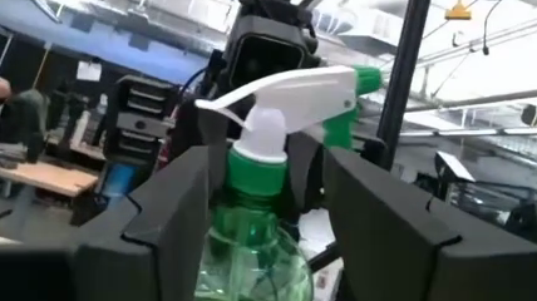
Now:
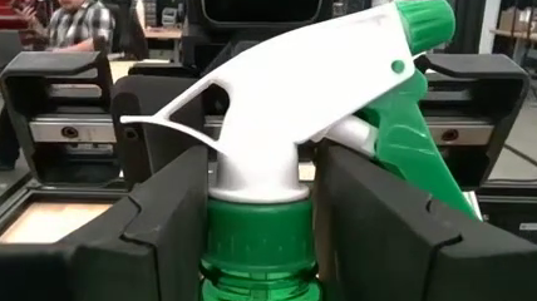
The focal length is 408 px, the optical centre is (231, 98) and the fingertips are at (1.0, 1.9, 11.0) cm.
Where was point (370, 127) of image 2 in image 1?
[325, 131]
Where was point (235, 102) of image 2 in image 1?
[259, 103]
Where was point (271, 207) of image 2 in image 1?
[268, 166]
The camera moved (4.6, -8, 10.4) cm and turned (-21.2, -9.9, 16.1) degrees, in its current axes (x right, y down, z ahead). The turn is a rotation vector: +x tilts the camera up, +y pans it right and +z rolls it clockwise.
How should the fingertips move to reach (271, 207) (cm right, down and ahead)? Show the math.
In image 1: (268, 166)
Lens distortion: small
Corrected for the turn = (268, 166) rotated by (21.2, 9.9, -16.1) degrees = (338, -10)
Parallax in y = -10 − 207 = -217 px
Pixels from centre = -10 − 98 = -108 px
Depth = (focal length × move down − pixels from centre × move ahead) ÷ parallax = (408 × (-8) − (-108) × 10.4) ÷ (-217) = (-3264 − (-1123.2)) ÷ (-217) = -2140.8 ÷ (-217) = 9.9 cm
Right of the camera = (x − centre x) × depth ÷ focal length = (271 − 231) × 9.9 ÷ 408 = 1.0 cm
Down from the camera = (y − centre y) × depth ÷ focal length = (207 − 98) × 9.9 ÷ 408 = 2.6 cm
From the fingertips = (right, down, depth) − fingertips = (1.0, 2.6, 9.9) − (1.0, 1.9, 11.0) = (0.0, 0.7, -1.1) cm
Between the fingers? yes
